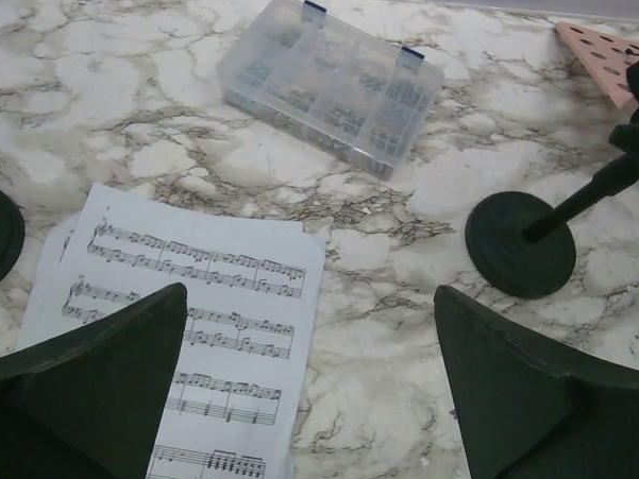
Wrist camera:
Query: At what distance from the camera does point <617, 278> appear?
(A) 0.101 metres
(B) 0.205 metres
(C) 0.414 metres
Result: (C) 0.414 metres
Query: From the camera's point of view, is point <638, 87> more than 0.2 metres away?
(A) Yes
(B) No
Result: (A) Yes
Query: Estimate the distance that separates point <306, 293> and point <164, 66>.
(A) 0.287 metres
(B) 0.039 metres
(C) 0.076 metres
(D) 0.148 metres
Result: (A) 0.287 metres
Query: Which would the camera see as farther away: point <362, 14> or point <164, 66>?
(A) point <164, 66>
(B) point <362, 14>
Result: (B) point <362, 14>
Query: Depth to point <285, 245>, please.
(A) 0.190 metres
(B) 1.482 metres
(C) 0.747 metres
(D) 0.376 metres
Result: (D) 0.376 metres
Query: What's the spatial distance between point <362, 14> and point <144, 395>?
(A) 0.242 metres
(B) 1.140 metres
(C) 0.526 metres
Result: (C) 0.526 metres
